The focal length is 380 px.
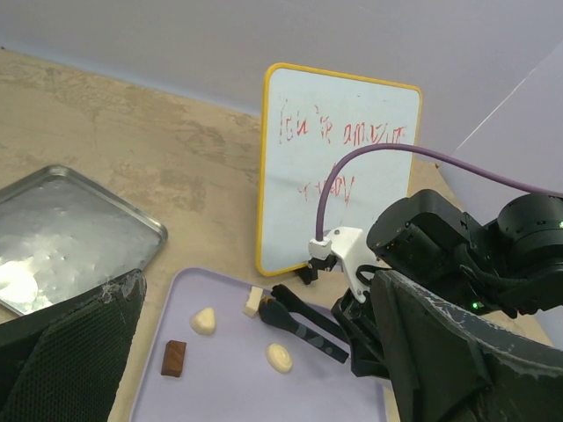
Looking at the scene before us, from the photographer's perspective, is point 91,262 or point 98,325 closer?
point 98,325

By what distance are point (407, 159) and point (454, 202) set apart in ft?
1.288

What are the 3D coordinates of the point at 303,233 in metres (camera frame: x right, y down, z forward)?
(0.032, 0.032, 0.548)

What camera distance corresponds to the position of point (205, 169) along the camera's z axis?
2.106 ft

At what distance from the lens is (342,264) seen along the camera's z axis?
374mm

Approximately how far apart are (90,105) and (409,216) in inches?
21.87

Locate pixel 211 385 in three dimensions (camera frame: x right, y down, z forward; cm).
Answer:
(-7.7, 19.2, 41.3)

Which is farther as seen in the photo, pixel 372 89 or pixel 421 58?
pixel 421 58

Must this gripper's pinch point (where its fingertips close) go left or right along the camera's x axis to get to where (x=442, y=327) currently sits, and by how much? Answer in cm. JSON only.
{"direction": "right", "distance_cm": 4.7}

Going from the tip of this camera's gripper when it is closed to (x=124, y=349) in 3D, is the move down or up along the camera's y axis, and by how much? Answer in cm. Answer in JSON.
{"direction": "down", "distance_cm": 2.1}

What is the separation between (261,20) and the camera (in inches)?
27.30

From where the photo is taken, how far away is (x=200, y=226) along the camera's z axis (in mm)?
556

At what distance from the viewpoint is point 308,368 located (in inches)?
18.85

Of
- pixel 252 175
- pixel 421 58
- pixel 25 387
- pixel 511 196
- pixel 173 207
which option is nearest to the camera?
pixel 25 387

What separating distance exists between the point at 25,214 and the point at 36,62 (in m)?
0.326

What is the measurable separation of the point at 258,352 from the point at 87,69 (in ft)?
1.889

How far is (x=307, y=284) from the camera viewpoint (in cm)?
57.4

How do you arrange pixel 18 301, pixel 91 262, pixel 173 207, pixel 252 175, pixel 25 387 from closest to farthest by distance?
1. pixel 25 387
2. pixel 18 301
3. pixel 91 262
4. pixel 173 207
5. pixel 252 175

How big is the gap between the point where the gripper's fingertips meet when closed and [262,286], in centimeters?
37.9

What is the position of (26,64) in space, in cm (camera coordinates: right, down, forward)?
(-41.5, -23.8, 61.6)

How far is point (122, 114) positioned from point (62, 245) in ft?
0.924

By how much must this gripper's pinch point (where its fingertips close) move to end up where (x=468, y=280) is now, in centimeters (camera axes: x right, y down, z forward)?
(15.4, 2.8, 14.8)

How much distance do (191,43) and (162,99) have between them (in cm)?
11.6

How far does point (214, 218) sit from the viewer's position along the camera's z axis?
22.80 inches

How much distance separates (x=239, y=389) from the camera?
1.387 feet

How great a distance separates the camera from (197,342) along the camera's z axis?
43.8cm
